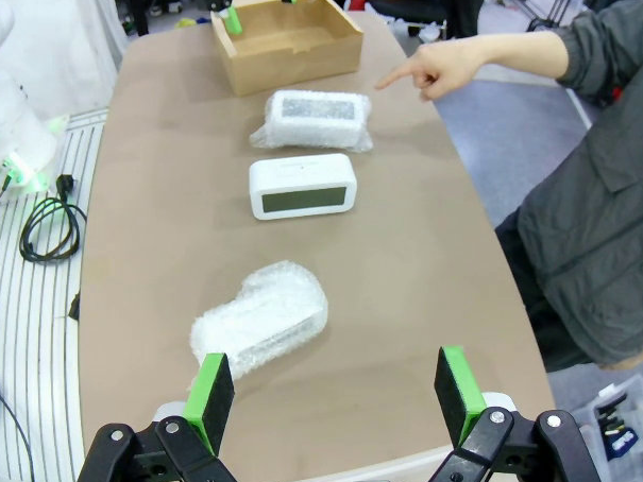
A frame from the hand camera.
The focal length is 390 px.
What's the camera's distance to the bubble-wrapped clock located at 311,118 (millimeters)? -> 549 mm.
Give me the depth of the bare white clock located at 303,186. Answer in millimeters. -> 473 mm.
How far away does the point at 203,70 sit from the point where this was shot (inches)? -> 26.9 in.
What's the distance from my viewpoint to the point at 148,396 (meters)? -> 0.401 m.
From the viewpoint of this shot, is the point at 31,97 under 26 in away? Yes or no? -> No.
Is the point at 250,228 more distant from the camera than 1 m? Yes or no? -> No.
